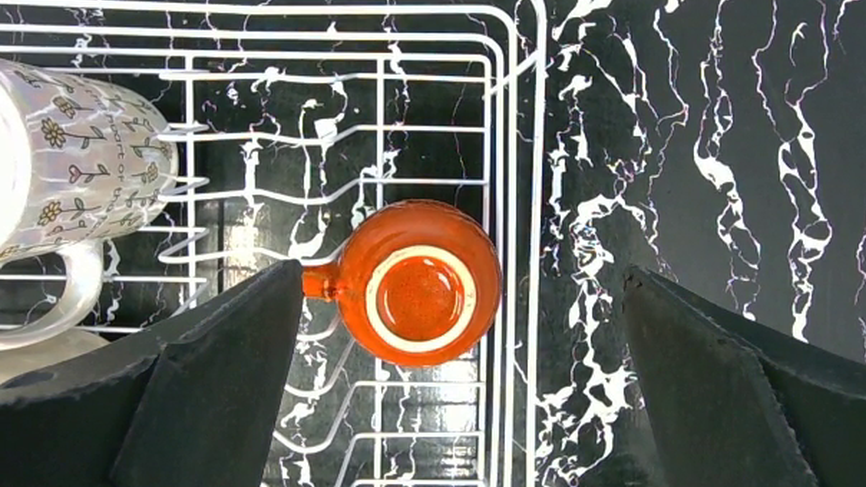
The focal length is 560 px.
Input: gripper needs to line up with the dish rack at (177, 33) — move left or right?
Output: left
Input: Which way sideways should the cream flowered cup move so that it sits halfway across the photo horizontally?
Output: right
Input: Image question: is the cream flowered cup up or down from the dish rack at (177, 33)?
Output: down
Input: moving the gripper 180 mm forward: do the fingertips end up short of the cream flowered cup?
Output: nope
